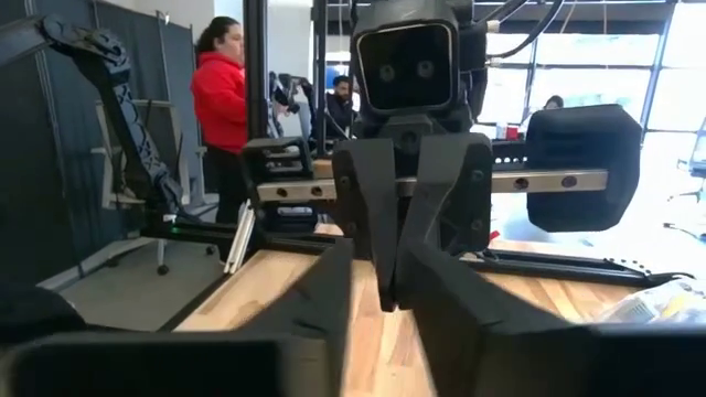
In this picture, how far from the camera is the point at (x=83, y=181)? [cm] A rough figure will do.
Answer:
229 cm
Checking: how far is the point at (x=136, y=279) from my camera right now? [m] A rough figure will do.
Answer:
2.22 m
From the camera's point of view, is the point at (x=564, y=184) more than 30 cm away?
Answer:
no
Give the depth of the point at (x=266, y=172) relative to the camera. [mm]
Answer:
201 mm
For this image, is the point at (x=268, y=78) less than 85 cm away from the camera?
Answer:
yes
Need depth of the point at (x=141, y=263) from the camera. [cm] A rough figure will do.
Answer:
243 cm
